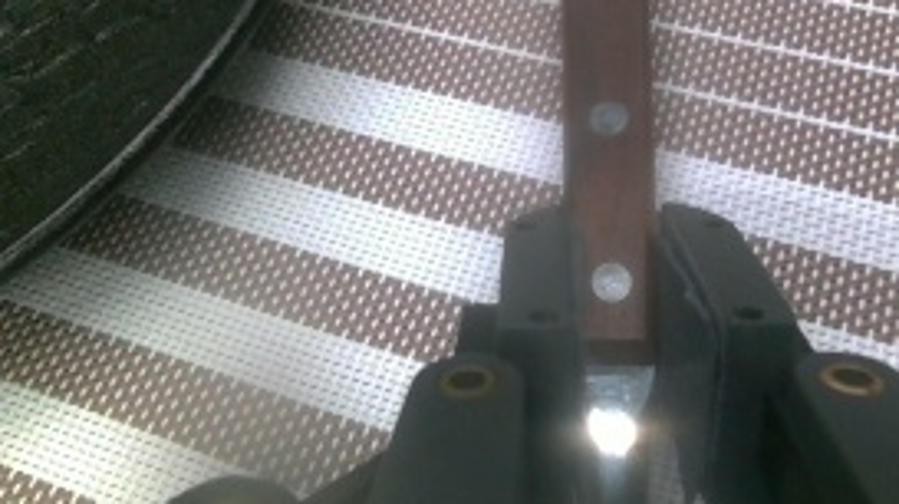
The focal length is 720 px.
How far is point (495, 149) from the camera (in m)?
0.121
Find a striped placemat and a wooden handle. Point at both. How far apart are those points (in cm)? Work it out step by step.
Striped placemat: at (202, 347), depth: about 11.1 cm
Wooden handle: at (610, 182), depth: about 9.3 cm
Difference across the image: about 6.7 cm
Depth difference = 11.1 - 9.3 = 1.8 cm
Total distance = sqrt(difference across the image^2 + depth difference^2) = sqrt(6.7^2 + 1.8^2) = 6.9 cm
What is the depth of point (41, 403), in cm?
10.9
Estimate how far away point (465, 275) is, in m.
0.112
